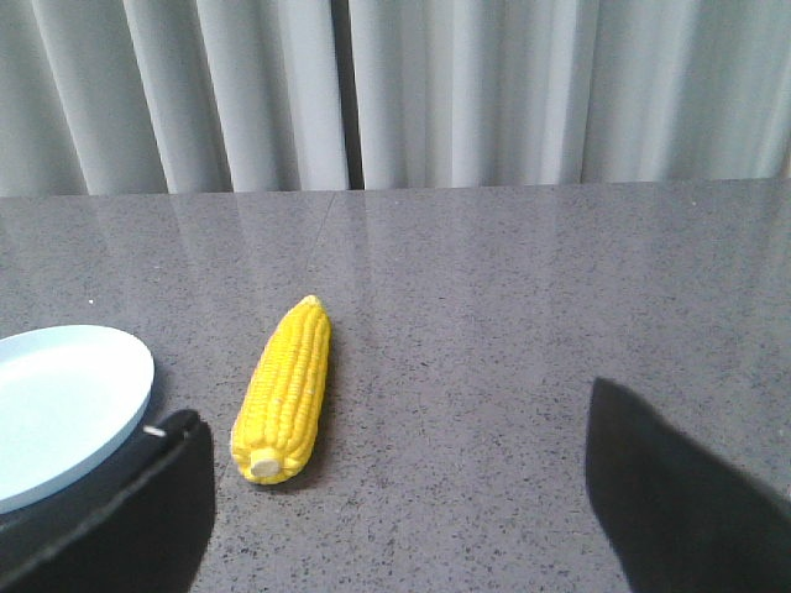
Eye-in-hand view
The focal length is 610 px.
I'm curious how wide the corn is.
[A] 81 mm [B] 30 mm [C] 49 mm [D] 18 mm
[C]
I want to know how far the plate is from the camera.
[A] 446 mm [B] 232 mm
[A]
How far does the corn lie from the point of view of this shot?
[A] 802 mm [B] 1686 mm [C] 181 mm [D] 381 mm
[D]
